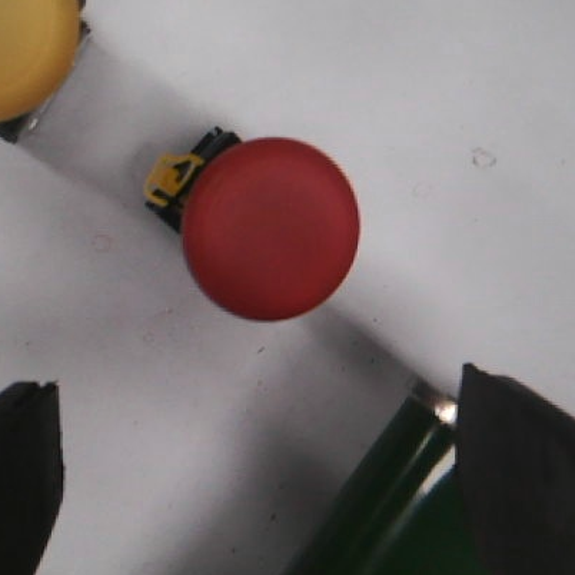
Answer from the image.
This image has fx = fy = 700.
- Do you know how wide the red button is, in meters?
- 0.037m
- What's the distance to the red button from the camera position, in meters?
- 0.145m
